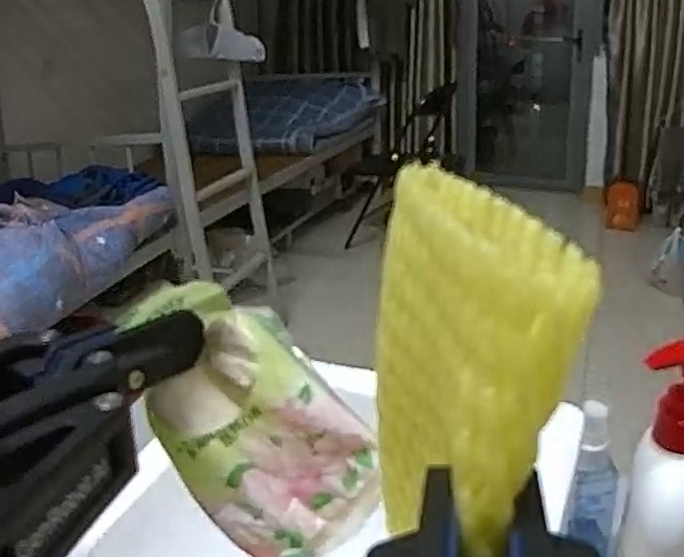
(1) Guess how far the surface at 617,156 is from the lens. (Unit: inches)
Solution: About 133.3 inches.
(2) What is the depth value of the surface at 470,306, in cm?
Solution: I'd estimate 10.4 centimetres.
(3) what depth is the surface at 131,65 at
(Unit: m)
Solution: Depth: 3.035 metres.
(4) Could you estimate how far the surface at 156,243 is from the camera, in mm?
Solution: The depth is 1977 millimetres.
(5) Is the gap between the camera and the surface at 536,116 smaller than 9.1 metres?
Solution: yes
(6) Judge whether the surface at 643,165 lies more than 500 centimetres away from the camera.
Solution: no
